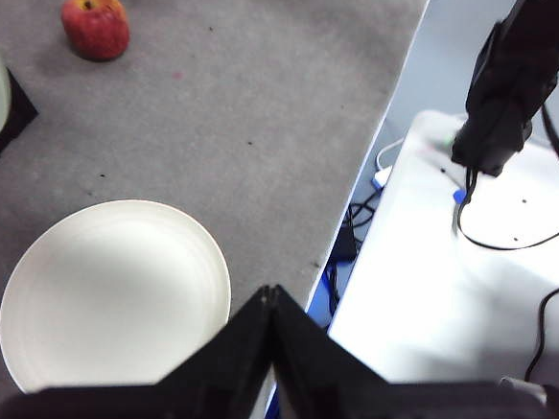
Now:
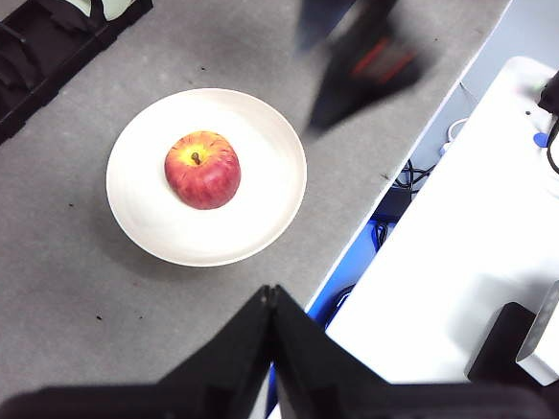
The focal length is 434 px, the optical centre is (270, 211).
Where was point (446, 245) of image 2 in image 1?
[389, 331]
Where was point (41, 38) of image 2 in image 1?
out of view
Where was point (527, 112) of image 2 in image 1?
[443, 170]
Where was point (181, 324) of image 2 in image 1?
out of view
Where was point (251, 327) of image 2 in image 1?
on the gripper
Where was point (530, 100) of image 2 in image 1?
[443, 155]
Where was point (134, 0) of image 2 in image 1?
[13, 113]
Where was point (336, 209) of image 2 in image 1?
hidden
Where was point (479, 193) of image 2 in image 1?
[412, 265]
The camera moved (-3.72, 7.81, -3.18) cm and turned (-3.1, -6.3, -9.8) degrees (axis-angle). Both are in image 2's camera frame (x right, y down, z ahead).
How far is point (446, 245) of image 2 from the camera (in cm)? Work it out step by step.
In image 1: (389, 331)
Lens distortion: small
Without the rotation = (389, 331) rotated by (3.1, 6.3, 9.8) degrees = (419, 333)
Parallax in y = 333 - 245 = 88 px
Pixels from centre = 333 - 211 = 122 px
Depth = (focal length · move down - pixels from centre · move ahead) / parallax = (434 · 7.81 - 122 · (-3.18)) / 88 = (3389.54 - (-387.96)) / 88 = 3777.5 / 88 = 42.9 cm
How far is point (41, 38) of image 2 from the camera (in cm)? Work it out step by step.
In image 1: out of view, so can't triangulate
Depth by eye ≈ 51.3 cm
